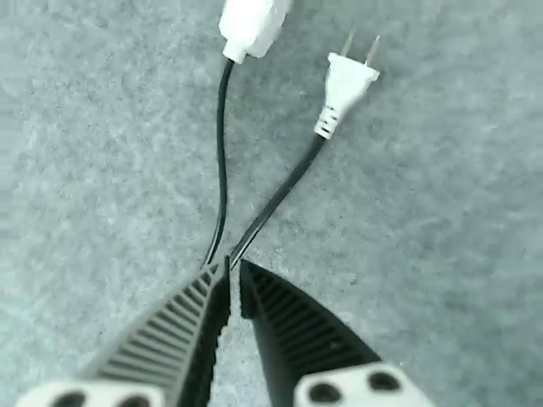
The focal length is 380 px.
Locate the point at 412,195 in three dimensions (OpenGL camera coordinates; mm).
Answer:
(68, 3, -178)

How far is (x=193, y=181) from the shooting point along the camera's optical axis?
7.49 inches

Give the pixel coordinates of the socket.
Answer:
(255, 24)

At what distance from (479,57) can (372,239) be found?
9.0cm

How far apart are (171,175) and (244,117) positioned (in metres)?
0.047

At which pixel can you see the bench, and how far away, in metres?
(441, 255), 0.183 metres

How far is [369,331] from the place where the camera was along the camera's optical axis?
195mm

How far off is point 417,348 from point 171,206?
0.142 meters

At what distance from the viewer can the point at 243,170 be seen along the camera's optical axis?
0.602 ft

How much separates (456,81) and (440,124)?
1.8 centimetres

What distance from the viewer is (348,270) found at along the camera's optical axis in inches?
7.49

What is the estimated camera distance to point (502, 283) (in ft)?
0.597

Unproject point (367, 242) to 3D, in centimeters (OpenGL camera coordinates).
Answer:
(5.0, -2.0, -18.6)

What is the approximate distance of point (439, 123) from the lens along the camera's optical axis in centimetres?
16.9

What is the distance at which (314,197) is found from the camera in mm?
183

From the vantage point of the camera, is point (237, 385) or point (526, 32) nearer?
point (526, 32)

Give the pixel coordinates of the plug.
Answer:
(349, 80)

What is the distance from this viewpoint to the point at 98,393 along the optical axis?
7.1 centimetres

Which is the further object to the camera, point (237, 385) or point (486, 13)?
point (237, 385)
